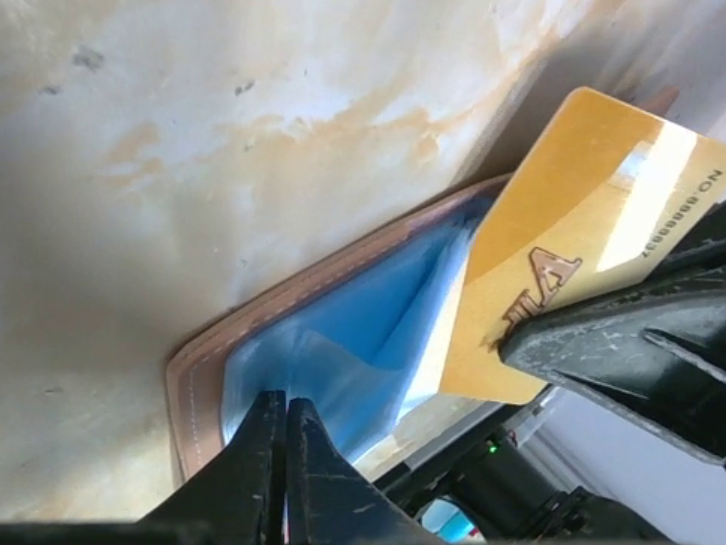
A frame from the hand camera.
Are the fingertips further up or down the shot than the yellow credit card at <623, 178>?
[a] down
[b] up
a
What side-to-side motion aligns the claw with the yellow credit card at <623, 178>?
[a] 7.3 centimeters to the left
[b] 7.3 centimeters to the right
b
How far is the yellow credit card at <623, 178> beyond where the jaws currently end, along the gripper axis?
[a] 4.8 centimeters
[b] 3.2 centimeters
b
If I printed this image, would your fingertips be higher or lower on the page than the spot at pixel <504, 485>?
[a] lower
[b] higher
b
